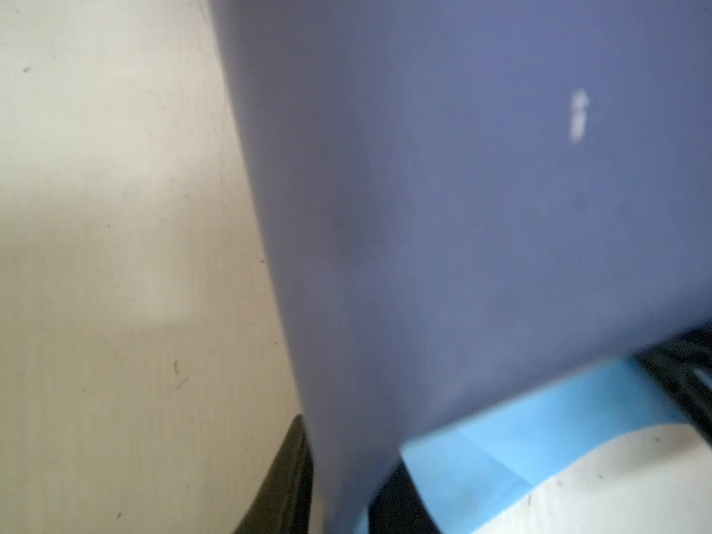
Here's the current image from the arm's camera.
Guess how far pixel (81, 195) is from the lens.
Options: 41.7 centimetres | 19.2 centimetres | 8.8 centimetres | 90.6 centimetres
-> 8.8 centimetres
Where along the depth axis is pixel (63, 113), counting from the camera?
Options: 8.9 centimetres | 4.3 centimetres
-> 8.9 centimetres
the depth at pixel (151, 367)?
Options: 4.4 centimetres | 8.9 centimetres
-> 8.9 centimetres
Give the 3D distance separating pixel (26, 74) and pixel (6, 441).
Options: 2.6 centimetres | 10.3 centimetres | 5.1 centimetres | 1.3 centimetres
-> 10.3 centimetres
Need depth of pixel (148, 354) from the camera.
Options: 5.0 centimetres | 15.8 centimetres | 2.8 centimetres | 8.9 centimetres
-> 8.9 centimetres
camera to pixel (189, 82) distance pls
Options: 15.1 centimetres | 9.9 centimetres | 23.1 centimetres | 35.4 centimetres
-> 9.9 centimetres
